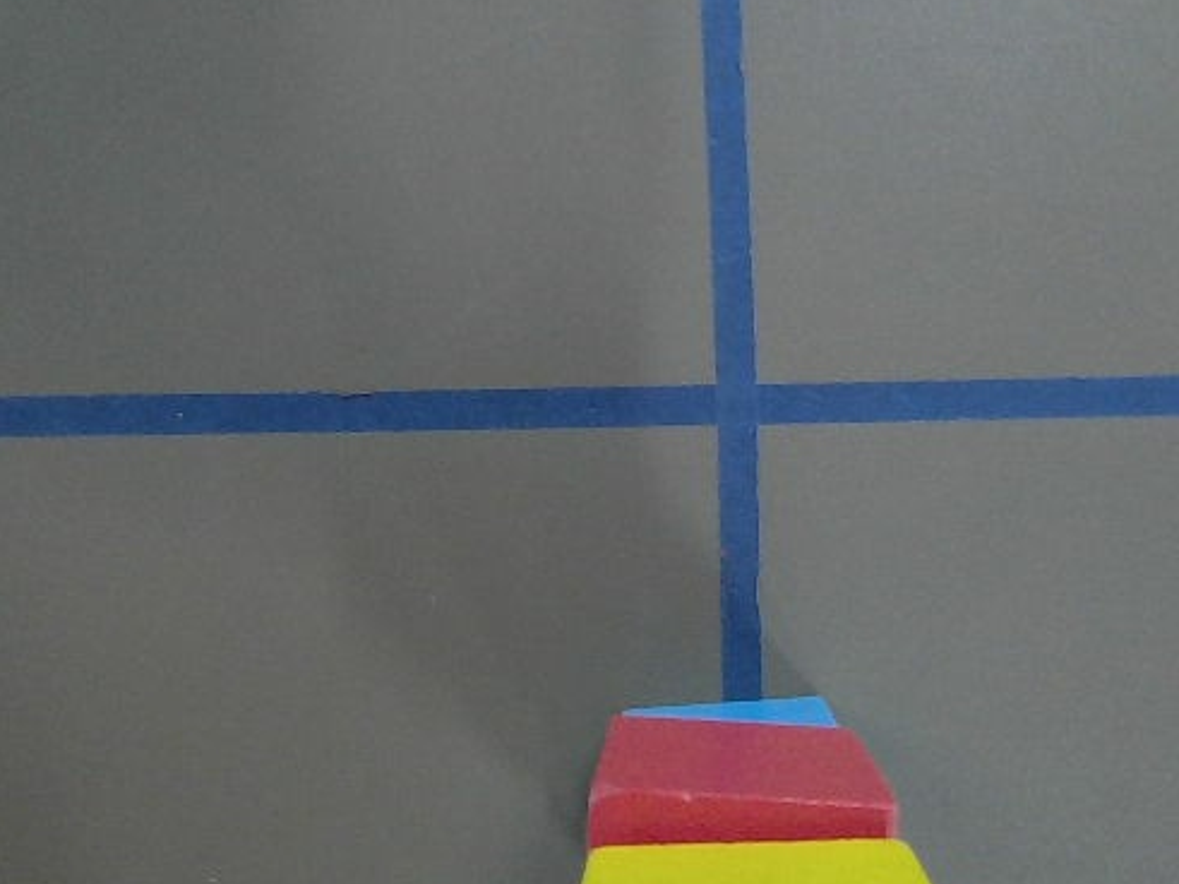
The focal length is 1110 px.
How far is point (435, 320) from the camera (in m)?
0.275
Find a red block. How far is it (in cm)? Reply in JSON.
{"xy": [678, 781], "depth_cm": 19.8}
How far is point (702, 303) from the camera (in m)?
0.276
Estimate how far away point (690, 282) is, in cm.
27.5
